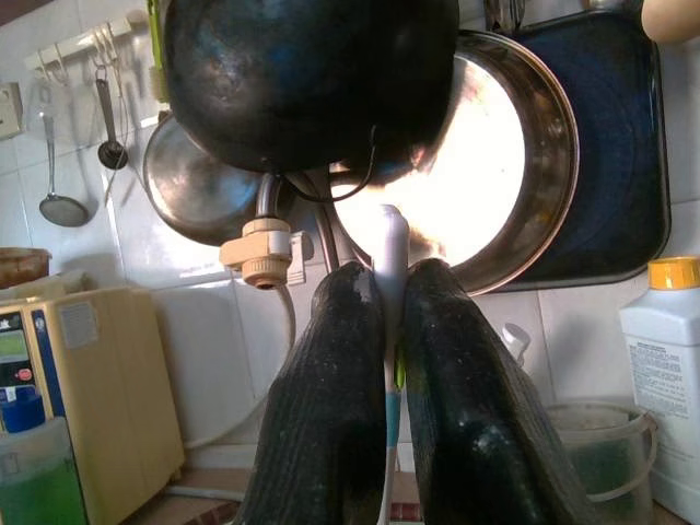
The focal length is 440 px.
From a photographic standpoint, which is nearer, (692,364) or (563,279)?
(692,364)

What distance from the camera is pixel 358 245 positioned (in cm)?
48.5

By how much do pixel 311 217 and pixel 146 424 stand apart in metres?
0.344

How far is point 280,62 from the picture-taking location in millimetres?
355

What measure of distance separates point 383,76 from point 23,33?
67.8 cm

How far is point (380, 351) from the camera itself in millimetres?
68

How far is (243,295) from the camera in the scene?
0.608m

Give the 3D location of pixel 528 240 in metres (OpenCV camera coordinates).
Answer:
(0.169, -0.016, 0.413)

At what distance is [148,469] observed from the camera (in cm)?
55.4

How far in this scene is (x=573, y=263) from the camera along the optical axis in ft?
1.409

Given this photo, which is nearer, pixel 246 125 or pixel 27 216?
pixel 246 125

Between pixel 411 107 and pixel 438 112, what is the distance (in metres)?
0.032

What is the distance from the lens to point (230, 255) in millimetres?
373

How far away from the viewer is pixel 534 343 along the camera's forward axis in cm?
48.7

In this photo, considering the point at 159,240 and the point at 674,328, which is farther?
the point at 159,240

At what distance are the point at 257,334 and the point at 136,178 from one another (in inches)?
11.65

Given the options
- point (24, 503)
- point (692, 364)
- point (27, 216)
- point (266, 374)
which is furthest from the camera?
point (27, 216)

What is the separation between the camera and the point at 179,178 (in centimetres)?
47.4

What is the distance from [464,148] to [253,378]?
0.414 m

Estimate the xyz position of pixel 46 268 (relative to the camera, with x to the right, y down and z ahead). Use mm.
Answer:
(-441, 16, 639)

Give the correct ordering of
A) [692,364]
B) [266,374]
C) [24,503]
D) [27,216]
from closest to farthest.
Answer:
1. [692,364]
2. [24,503]
3. [266,374]
4. [27,216]

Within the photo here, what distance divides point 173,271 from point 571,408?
0.540m

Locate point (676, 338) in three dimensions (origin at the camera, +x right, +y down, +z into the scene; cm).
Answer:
(27.3, 6.8, 36.4)
